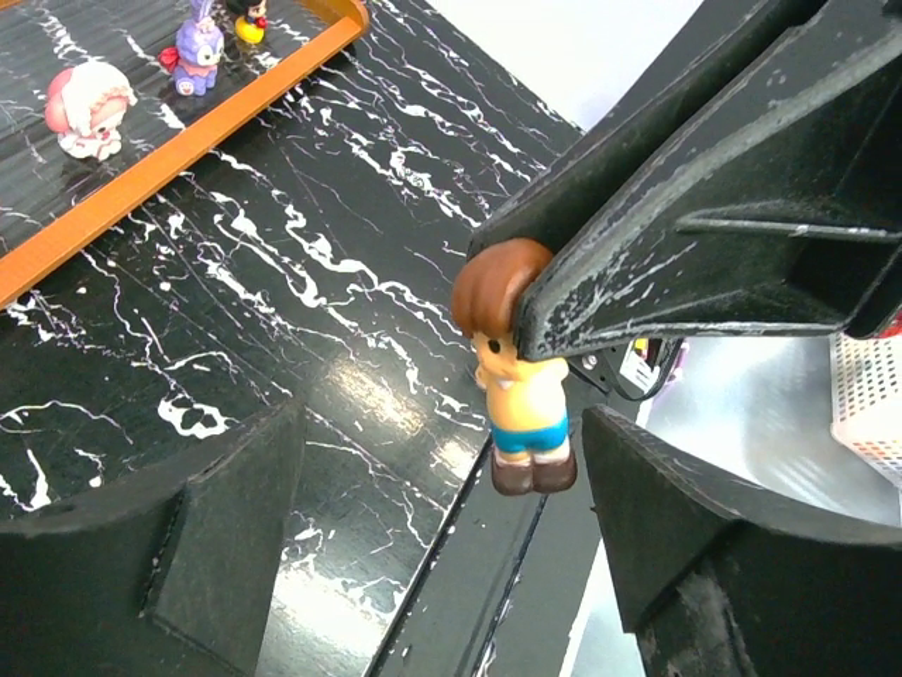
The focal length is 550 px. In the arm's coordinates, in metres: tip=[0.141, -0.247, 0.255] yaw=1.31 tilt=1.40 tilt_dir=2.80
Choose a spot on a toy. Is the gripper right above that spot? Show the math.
Toy: pixel (89, 98)
Spot straight below the gripper: (445, 414)
Error right in the image ≈ -0.166 m
Error up in the image ≈ 0.235 m
Image right, in the arm's axes = (cos(yaw), sin(yaw)) = (cos(1.31), sin(1.31)) = (0.258, 0.966)
Image up, in the arm's axes = (-sin(yaw), cos(yaw)) = (-0.966, 0.258)
Move = error right · image right + error up · image up = -0.166 · (0.258, 0.966) + 0.235 · (-0.966, 0.258) = (-0.270, -0.100) m
New position = tip + move = (0.141, -0.247) + (-0.270, -0.100) = (-0.129, -0.347) m
Length of the move = √((-0.270)² + (-0.100)²) = 0.288 m
Lined up (within 0.02 m)? 0.288 ≥ 0.02, so no
